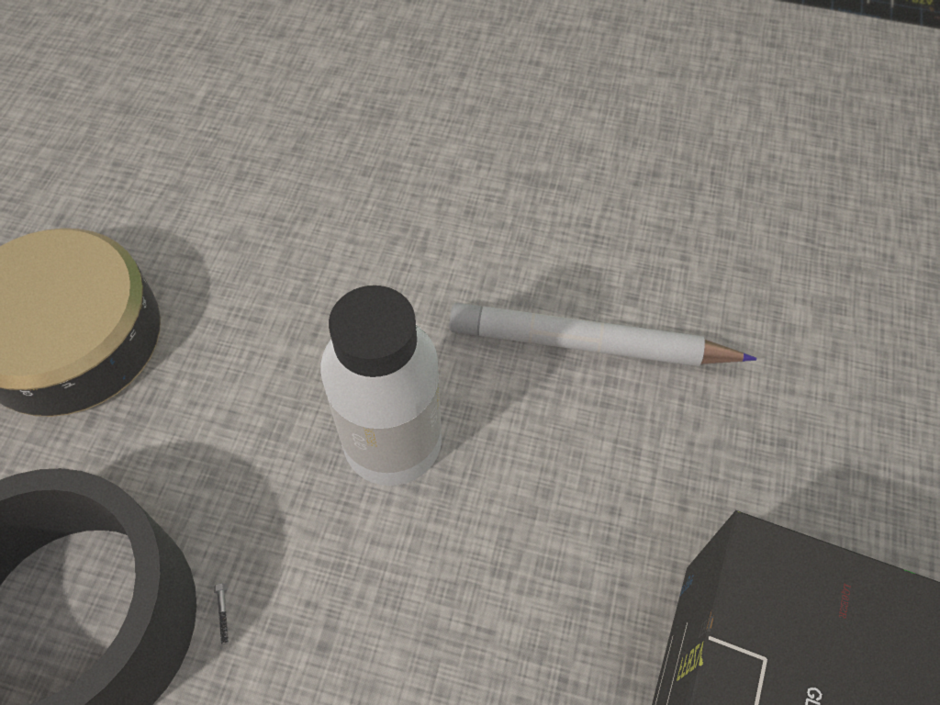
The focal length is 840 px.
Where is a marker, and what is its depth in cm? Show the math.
Location: (590, 336)
Opposite edges: (450, 316), (755, 358)
Span in pixels = √((755 - 450)² + (358 - 316)²) = 308 px
True span ≈ 14.3 cm
Depth = focal length · true span / span in pixels = 840 · 14.3 / 308 = 39.0 cm
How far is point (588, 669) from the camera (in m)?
0.329
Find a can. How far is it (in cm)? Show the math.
Location: (71, 321)
Opposite edges: (80, 229), (80, 410)
Span in pixels = 410 - 229 = 181 px
True span ≈ 8.4 cm
Depth = focal length · true span / span in pixels = 840 · 8.4 / 181 = 39.0 cm
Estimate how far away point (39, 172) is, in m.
0.452
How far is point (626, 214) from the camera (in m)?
0.442
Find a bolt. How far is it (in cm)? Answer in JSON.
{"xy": [222, 611], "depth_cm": 33.5}
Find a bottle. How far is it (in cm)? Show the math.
Location: (382, 386)
Opposite edges: (325, 388), (438, 382)
Span in pixels = √((438 - 325)² + (388 - 382)²) = 113 px
True span ≈ 4.1 cm
Depth = focal length · true span / span in pixels = 840 · 4.1 / 113 = 30.5 cm
